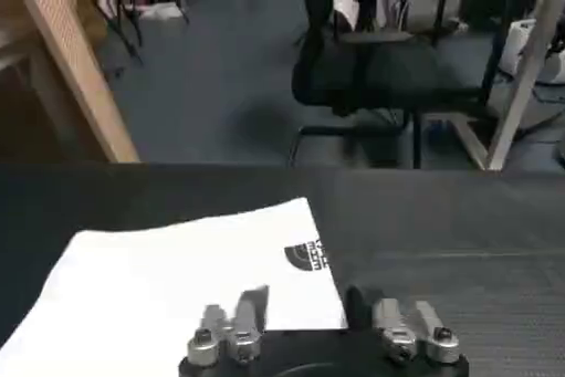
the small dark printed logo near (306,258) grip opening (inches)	0.9
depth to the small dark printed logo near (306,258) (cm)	23.5
